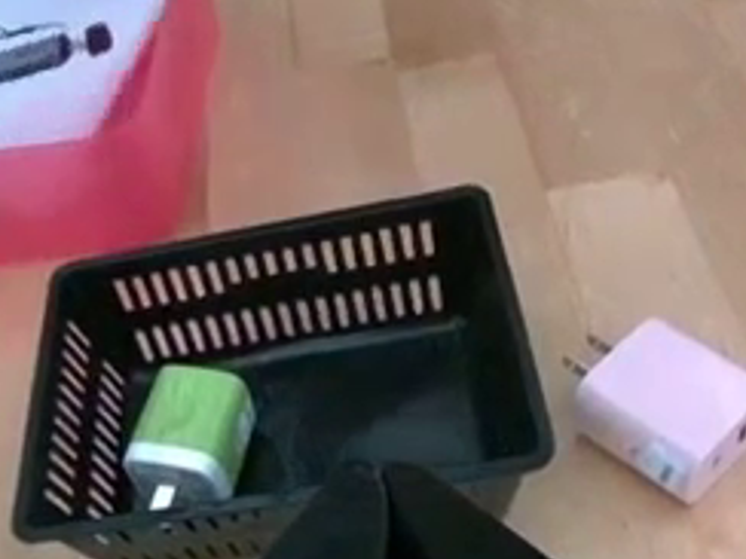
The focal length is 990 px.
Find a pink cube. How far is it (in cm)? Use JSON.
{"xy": [677, 407], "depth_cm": 29.2}
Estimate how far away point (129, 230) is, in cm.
42.5
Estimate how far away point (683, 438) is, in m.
0.28
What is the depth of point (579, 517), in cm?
30.4
